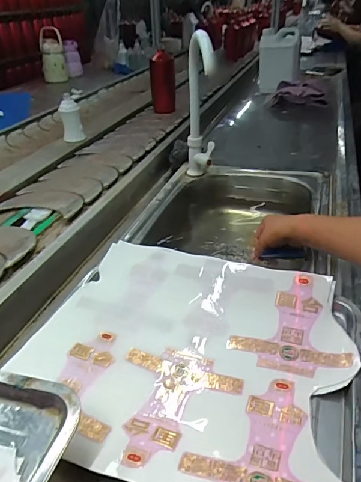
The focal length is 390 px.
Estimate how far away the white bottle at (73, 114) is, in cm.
107.7
